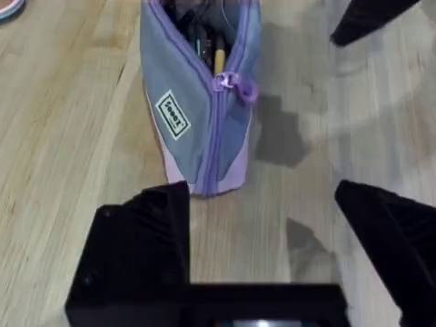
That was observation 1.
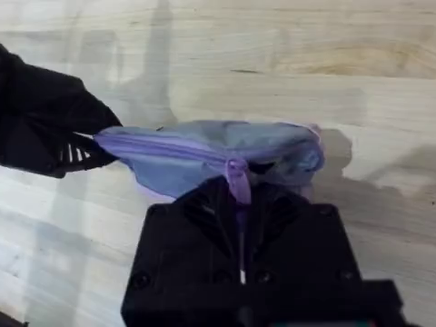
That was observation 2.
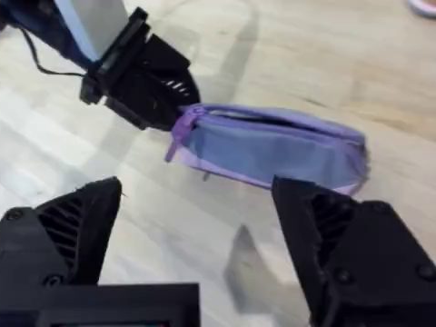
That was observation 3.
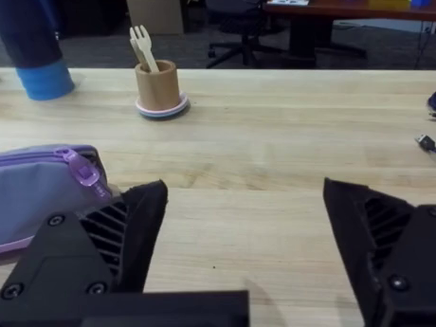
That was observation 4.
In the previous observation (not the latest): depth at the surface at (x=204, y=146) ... 0.376 m
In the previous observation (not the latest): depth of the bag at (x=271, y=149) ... 0.340 m
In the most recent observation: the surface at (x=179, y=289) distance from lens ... 0.316 m
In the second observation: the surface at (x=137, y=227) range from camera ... 0.412 m
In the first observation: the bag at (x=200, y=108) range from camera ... 0.255 m
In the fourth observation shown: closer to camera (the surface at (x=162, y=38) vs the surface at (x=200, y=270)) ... the surface at (x=200, y=270)
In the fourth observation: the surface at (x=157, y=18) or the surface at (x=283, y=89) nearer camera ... the surface at (x=283, y=89)
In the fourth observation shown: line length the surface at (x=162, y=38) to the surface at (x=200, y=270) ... 3.120 m
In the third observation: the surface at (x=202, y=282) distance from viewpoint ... 0.405 m
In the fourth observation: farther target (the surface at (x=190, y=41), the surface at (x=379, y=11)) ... the surface at (x=190, y=41)
